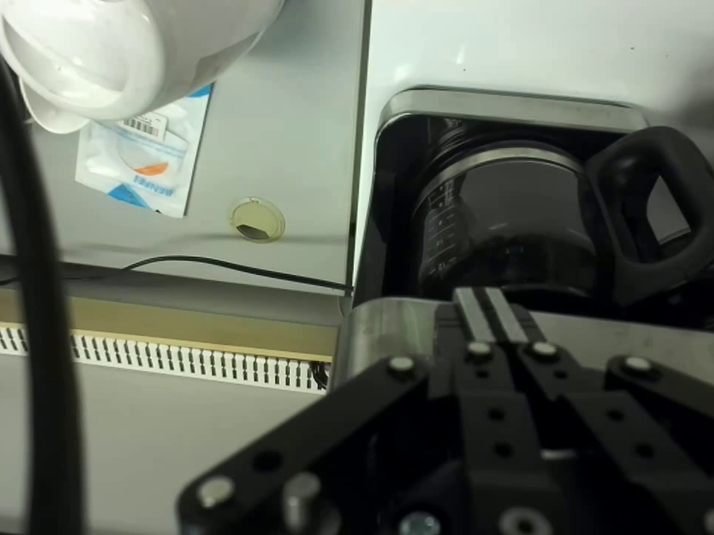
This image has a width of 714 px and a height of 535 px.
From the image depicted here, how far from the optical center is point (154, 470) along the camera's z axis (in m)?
0.612

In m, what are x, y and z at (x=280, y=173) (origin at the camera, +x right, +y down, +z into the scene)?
(-0.092, -0.115, 0.669)

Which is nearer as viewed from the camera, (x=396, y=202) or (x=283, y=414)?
(x=396, y=202)

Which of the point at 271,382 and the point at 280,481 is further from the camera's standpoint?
the point at 271,382

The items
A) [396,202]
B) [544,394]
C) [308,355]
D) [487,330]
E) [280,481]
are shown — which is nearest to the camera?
[280,481]

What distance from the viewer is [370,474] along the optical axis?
115mm

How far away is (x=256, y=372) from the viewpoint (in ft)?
2.226

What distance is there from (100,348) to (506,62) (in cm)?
58.1

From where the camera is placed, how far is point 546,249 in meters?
0.292

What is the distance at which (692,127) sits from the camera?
15.78 inches

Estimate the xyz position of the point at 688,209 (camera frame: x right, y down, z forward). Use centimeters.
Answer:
(16.9, -3.0, 27.2)

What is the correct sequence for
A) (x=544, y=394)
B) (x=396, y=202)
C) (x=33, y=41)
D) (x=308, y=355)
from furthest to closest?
(x=308, y=355)
(x=396, y=202)
(x=33, y=41)
(x=544, y=394)

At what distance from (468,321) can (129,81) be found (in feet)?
0.945

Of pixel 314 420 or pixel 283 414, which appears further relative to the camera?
pixel 283 414

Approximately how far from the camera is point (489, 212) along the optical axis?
0.326m

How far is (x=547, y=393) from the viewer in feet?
0.370

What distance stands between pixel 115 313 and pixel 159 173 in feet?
0.625

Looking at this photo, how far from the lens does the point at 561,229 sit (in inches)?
11.80

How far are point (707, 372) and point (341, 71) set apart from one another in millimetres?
477

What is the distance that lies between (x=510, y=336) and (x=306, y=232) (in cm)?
59.7

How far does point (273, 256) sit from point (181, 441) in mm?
260

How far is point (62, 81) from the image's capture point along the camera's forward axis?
34.1 centimetres

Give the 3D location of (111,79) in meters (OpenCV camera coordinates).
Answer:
(-0.148, -0.115, 0.339)
